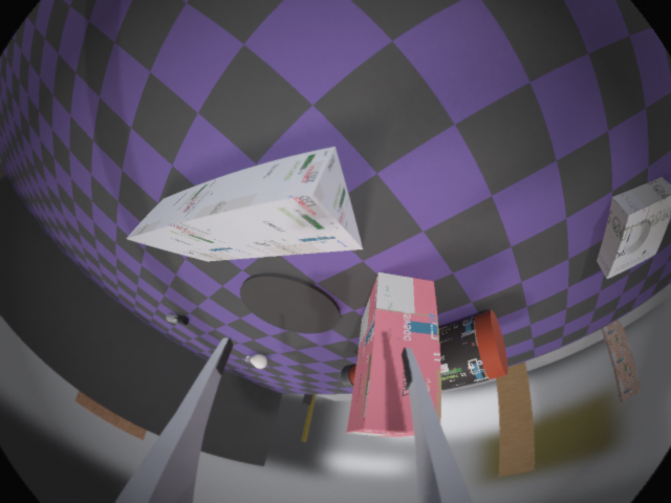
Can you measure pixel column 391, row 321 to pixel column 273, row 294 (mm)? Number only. 114
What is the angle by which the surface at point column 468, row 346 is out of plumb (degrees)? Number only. 12
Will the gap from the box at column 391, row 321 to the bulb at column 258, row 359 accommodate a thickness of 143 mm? Yep.
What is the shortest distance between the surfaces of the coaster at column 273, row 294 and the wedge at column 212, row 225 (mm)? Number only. 19
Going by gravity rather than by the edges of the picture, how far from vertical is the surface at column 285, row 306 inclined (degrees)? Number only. 90
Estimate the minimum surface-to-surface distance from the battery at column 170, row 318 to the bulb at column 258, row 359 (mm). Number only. 111
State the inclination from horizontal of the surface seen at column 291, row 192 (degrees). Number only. 89
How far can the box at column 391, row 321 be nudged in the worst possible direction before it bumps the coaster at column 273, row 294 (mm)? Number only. 21
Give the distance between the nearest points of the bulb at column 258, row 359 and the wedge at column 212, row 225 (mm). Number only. 220
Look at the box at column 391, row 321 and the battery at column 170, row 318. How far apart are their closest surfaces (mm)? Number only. 279
